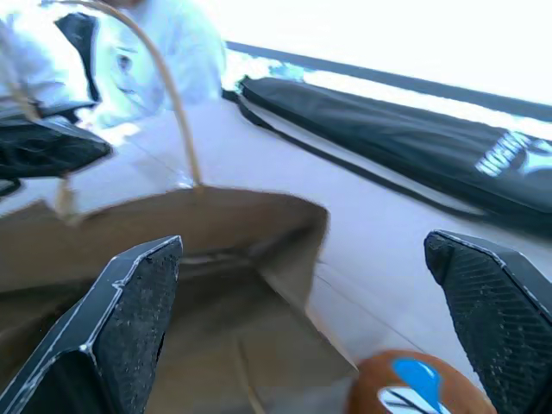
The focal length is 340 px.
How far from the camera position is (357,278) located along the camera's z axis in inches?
12.82

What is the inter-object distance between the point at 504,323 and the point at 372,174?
1.419ft

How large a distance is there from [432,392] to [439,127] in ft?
1.450

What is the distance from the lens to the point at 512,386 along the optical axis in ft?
0.220

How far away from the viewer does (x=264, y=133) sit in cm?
60.8

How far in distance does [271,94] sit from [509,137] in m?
0.418

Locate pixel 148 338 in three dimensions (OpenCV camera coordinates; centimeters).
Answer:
(-2.8, 3.0, 7.7)

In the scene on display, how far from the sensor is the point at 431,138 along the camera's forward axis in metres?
0.495

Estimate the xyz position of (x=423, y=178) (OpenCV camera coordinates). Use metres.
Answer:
(0.207, -0.039, 0.462)

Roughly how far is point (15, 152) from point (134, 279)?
167 mm

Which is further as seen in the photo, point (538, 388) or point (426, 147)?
point (426, 147)

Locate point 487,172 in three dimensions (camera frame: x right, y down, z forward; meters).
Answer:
(0.275, -0.045, 0.429)

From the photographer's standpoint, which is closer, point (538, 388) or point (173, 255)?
point (538, 388)

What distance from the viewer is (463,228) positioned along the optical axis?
1.261ft

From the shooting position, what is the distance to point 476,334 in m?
0.079

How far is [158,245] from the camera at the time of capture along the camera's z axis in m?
0.088

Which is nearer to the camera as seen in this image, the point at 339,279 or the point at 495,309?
the point at 495,309

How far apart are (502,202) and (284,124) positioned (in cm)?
37.2

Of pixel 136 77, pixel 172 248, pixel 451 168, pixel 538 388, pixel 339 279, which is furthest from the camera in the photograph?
pixel 136 77

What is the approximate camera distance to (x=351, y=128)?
0.556 meters

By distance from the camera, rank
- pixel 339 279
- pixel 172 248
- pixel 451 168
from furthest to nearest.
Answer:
pixel 451 168 > pixel 339 279 > pixel 172 248

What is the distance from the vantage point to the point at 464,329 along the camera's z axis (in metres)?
0.085
